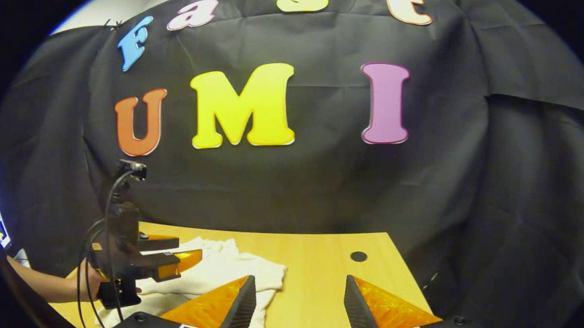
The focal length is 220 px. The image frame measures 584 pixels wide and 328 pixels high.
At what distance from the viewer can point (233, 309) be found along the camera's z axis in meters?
0.087

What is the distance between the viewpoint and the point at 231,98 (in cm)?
67.7

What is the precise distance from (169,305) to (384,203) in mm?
766

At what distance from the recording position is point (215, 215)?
2.530 feet

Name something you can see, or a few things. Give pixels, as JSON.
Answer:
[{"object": "cable", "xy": [87, 258]}]

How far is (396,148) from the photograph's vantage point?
658mm

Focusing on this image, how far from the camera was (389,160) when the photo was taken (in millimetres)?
670

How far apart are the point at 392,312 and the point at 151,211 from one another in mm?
1000

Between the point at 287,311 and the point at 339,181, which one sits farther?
the point at 339,181

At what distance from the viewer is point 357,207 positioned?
0.717 meters

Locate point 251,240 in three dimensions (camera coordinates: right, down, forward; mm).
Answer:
(-148, 303, 706)

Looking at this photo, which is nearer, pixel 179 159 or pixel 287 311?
pixel 287 311

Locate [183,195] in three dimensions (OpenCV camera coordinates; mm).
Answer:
(-431, 128, 762)

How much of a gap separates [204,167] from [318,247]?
1.664 ft

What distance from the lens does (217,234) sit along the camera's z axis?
2.446 feet

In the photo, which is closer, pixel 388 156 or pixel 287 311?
pixel 287 311

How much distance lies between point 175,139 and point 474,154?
1135mm

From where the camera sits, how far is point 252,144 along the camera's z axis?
70.2 cm
